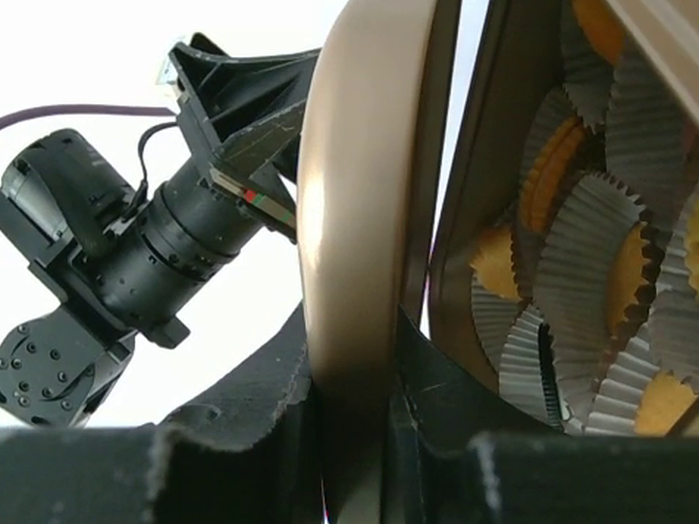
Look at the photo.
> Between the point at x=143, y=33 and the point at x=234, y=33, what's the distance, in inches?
3.4 inches.
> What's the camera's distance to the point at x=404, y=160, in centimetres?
7.7 centimetres.
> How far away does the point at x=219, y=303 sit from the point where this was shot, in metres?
0.598 metres.
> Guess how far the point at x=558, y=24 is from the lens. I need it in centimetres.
22.2 centimetres.
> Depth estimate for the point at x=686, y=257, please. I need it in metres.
0.136 metres.
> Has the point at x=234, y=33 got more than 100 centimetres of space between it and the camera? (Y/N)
N.
